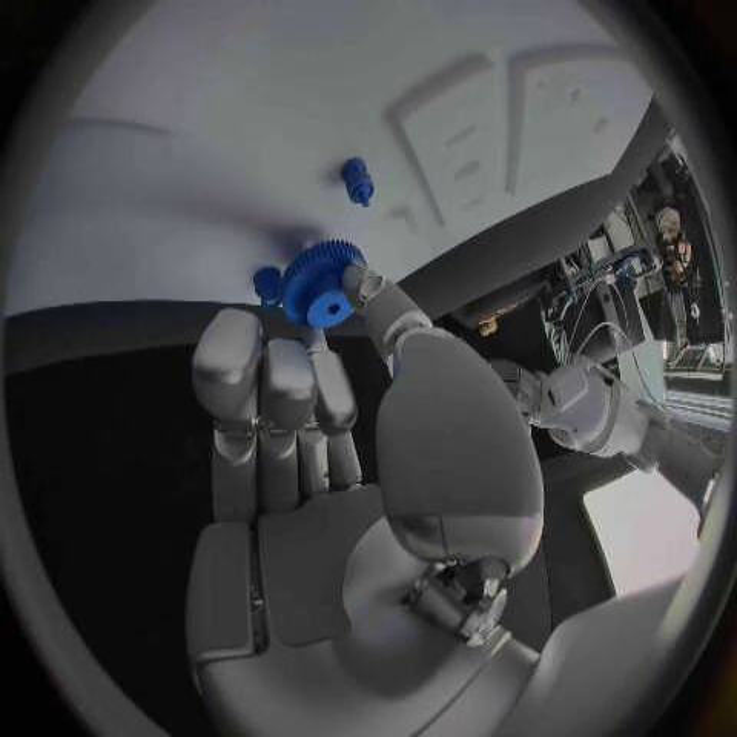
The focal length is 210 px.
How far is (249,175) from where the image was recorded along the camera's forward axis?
0.231 ft

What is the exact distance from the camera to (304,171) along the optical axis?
0.266 feet

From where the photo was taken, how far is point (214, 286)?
12.5 centimetres

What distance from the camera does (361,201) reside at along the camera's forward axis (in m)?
0.089

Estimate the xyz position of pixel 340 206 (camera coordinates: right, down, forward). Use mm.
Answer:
(-14, -79, 111)

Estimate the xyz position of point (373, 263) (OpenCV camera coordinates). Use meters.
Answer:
(0.011, -0.080, 0.189)

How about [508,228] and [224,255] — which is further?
[508,228]

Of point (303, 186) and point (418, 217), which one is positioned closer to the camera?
point (303, 186)

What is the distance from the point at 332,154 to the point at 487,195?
12.3 centimetres

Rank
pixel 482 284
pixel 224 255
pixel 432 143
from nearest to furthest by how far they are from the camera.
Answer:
pixel 432 143 → pixel 224 255 → pixel 482 284

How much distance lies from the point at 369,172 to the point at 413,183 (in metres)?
0.033

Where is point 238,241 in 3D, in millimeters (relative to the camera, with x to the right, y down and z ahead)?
(-74, -60, 102)

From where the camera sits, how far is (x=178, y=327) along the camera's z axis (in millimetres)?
150

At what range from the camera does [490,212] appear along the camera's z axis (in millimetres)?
149

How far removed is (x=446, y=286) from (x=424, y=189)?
0.256 meters

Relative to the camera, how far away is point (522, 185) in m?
0.114

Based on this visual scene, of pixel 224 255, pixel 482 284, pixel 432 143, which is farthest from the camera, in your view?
pixel 482 284

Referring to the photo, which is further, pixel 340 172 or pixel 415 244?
pixel 415 244

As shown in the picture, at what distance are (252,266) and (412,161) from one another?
0.116m

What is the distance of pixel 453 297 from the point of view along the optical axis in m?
0.431

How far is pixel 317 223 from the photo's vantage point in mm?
118

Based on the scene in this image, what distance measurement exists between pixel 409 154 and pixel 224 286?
0.142 m

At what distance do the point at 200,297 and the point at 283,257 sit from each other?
0.230ft
